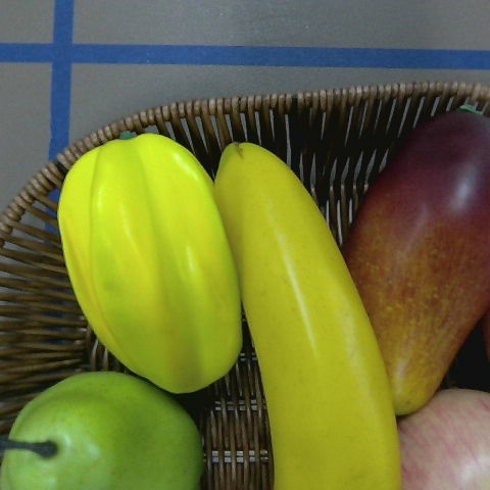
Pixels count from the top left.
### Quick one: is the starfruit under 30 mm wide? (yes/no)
no

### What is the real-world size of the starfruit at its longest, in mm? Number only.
100

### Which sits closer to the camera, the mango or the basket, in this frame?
mango

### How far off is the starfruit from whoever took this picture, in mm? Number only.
159

